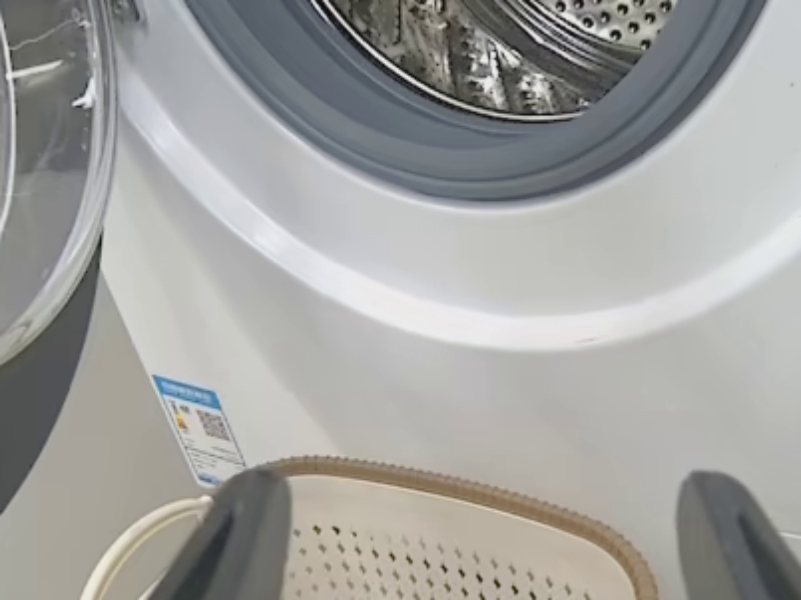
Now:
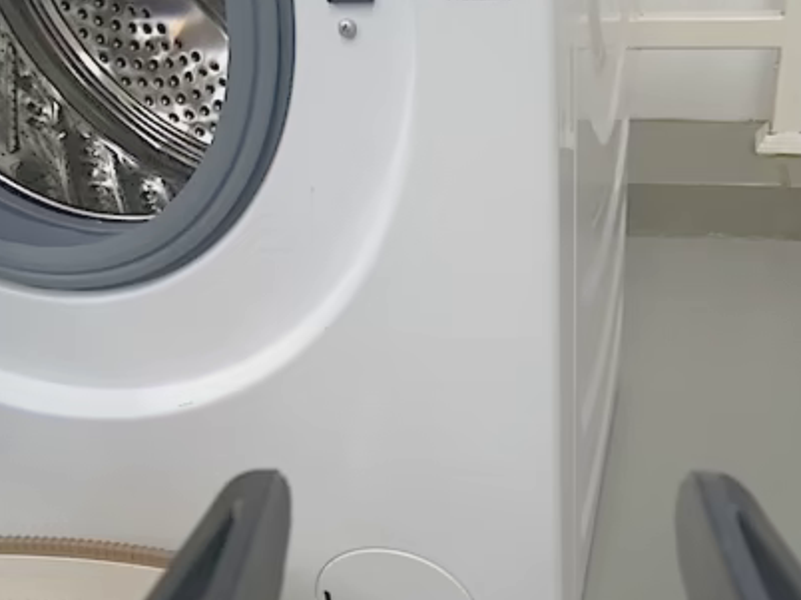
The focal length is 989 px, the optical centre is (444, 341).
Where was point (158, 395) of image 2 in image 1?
[559, 324]
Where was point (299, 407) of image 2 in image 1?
[735, 355]
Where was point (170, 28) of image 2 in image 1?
out of view
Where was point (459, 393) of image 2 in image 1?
out of view
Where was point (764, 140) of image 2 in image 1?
out of view
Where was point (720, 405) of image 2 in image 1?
out of view
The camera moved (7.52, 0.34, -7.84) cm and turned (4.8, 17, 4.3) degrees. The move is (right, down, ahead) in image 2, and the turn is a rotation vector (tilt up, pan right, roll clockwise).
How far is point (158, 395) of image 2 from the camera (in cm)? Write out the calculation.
Same point in image 1: (559, 324)
Lens distortion: small
Corrected for the turn = (559, 324) rotated by (-4.8, -17, -4.3) degrees = (265, 410)
Disparity in x = 265 - 158 = 107 px
Pixels from centre = 265 - 444 = -179 px
Depth = (focal length * move right - pixels from centre * move ahead) / disparity = (989 * 7.52 - (-179) * (-7.84)) / 107 = (7437.28 - 1403.36) / 107 = 6033.92 / 107 = 56.4 cm
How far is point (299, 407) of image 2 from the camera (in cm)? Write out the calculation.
Same point in image 1: (735, 355)
Lens distortion: small
Corrected for the turn = (735, 355) rotated by (-4.8, -17, -4.3) degrees = (437, 426)
Disparity in x = 437 - 299 = 138 px
Pixels from centre = 437 - 444 = -7 px
Depth = (focal length * move right - pixels from centre * move ahead) / disparity = (989 * 7.52 - (-7) * (-7.84)) / 138 = (7437.28 - 54.88) / 138 = 7382.4 / 138 = 53.5 cm
